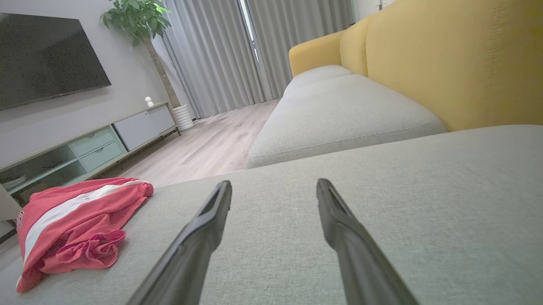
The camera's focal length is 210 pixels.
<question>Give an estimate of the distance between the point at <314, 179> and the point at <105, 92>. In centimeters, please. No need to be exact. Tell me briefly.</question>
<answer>The straight-line distance between the point at <314, 179> and the point at <105, 92> is 297 cm.</answer>
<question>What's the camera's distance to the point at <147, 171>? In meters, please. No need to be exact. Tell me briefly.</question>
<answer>The camera is separated from the point at <147, 171> by 1.94 m.</answer>
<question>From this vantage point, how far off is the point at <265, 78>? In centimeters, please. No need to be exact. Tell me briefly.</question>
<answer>The camera sees the point at <265, 78> at a depth of 356 cm.</answer>
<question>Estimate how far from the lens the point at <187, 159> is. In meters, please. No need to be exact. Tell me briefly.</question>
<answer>The camera is separated from the point at <187, 159> by 1.94 m.</answer>
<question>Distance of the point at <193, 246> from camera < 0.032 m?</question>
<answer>No.</answer>
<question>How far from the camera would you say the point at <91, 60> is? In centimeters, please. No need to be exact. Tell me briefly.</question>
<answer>The point at <91, 60> appears at a camera distance of 227 cm.</answer>
